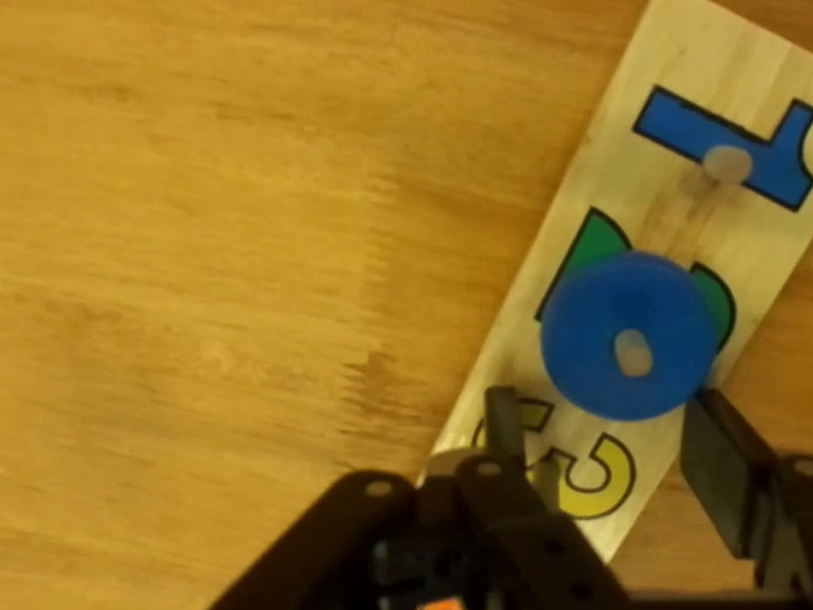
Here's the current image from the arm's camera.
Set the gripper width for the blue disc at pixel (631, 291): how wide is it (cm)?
3.7 cm.
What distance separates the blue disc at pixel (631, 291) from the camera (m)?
0.153 m.
